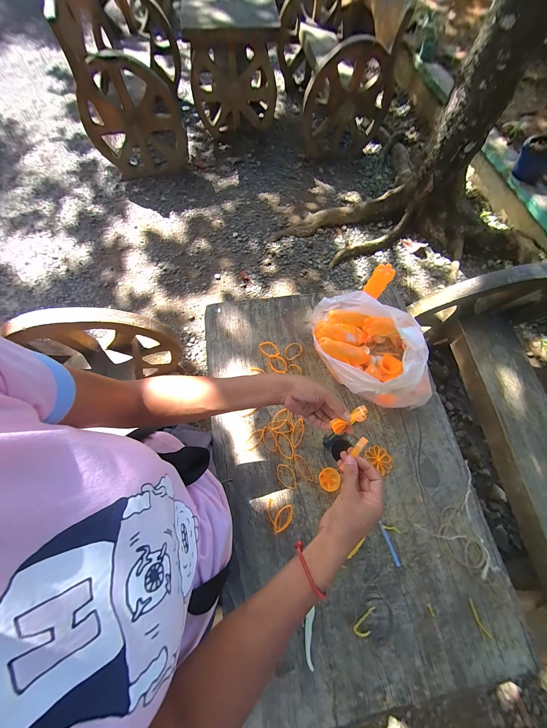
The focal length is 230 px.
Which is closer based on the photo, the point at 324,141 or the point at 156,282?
the point at 156,282

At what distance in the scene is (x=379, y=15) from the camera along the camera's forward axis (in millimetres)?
1581

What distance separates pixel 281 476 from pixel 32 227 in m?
2.308

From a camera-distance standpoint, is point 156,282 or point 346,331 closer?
point 346,331

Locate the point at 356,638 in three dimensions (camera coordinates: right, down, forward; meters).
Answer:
(0.164, 0.543, 0.463)

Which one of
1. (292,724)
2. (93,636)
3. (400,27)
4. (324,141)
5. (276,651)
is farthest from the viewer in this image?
(324,141)

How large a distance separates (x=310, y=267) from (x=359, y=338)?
1.177 meters

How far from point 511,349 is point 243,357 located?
1152mm

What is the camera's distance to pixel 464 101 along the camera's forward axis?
3.884ft

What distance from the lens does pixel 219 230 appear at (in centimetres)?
180.7

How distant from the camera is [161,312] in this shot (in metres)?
1.545

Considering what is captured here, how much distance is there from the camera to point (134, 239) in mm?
1719

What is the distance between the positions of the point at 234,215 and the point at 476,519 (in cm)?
217.9

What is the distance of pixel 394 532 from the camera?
0.527 m

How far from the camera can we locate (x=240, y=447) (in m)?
0.574

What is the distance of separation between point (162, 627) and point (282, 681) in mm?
482

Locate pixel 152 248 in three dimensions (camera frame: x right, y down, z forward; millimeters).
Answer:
(-860, -823, 1666)

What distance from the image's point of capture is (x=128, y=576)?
6.88 inches

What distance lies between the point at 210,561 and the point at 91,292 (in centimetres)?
178.0

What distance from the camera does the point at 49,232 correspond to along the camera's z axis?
5.336 ft

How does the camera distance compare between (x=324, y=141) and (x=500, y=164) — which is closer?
(x=500, y=164)

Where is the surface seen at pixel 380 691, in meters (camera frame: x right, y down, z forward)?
(0.200, 0.615, 0.439)

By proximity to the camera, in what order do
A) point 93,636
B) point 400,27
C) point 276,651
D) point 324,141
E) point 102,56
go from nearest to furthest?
point 93,636 < point 276,651 < point 102,56 < point 400,27 < point 324,141
